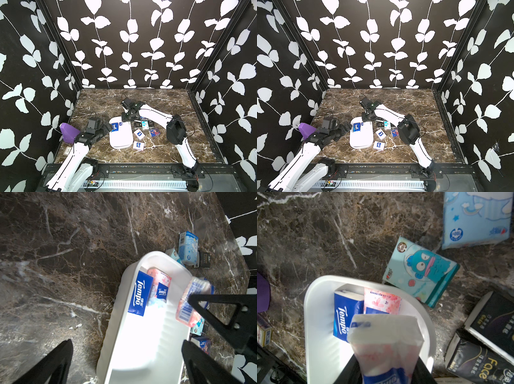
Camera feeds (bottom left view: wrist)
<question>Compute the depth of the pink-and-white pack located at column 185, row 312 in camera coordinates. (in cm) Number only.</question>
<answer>17.3</answer>
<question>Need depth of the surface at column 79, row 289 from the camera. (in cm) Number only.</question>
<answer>17.3</answer>
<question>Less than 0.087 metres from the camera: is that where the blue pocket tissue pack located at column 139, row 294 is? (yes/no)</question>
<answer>No</answer>
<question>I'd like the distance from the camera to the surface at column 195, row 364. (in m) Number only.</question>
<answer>0.080</answer>
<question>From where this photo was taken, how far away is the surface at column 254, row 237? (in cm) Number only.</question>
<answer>48.1</answer>
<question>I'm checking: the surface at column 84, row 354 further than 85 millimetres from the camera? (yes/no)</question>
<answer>Yes</answer>
